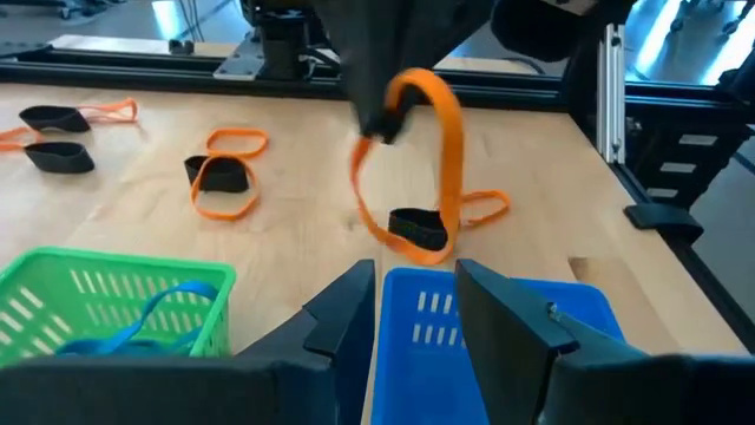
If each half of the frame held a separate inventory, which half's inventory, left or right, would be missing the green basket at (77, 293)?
right
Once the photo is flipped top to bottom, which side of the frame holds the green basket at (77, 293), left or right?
left
